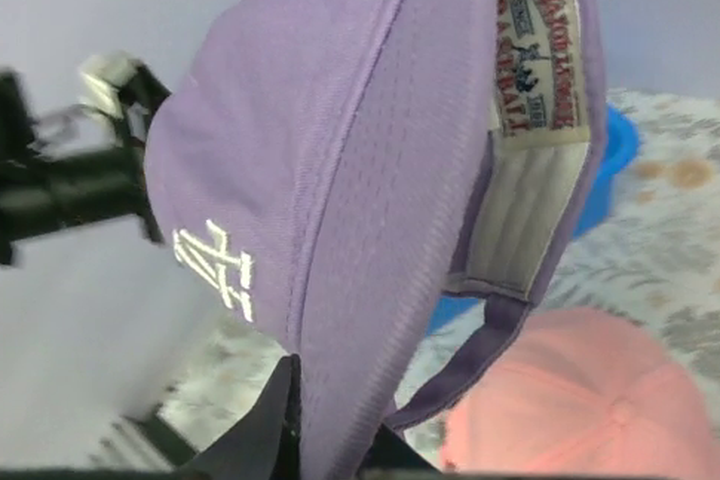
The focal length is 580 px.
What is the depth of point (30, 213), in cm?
41.7
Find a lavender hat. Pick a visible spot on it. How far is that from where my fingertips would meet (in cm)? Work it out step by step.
Where the fingertips would meet: at (314, 366), depth ≈ 14.9 cm
Lavender hat: at (376, 141), depth ≈ 9.9 cm
Forward = object depth − fingertip depth = 9.9 − 14.9 = -5.0 cm
Right of the fingertips ≈ 1.1 cm
Down from the fingertips ≈ -4.4 cm
Distance = √(forward² + right² + down²) = √((-5.0)² + 1.1² + (-4.4)²) = 6.8 cm
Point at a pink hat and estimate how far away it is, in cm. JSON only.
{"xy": [584, 397], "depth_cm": 36.6}
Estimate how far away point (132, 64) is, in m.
0.42
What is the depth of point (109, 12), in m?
0.70
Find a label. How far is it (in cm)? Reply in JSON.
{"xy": [541, 79], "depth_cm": 14.4}
